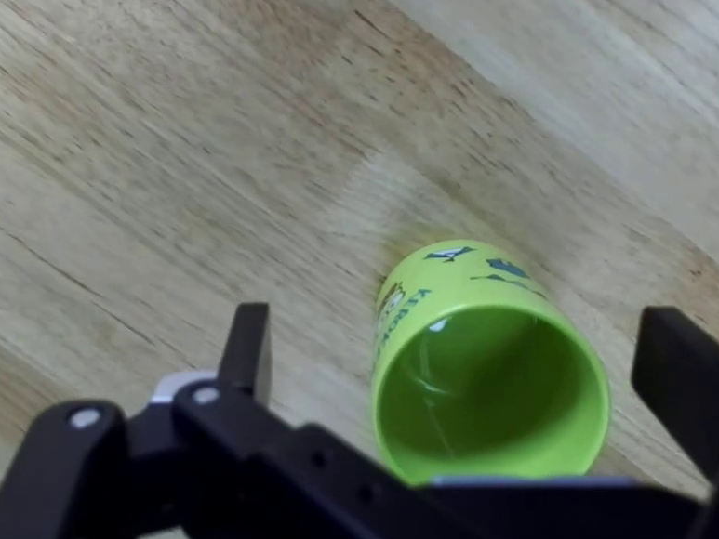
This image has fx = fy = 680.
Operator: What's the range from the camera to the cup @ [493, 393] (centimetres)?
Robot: ~33.6 centimetres
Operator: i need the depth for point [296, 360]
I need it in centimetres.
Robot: ~35.0 centimetres
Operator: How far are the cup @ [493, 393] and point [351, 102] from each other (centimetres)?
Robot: ~15.5 centimetres
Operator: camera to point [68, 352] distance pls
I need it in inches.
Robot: ~13.8 inches
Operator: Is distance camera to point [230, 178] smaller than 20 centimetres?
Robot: no
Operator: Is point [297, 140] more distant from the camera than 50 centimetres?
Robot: no
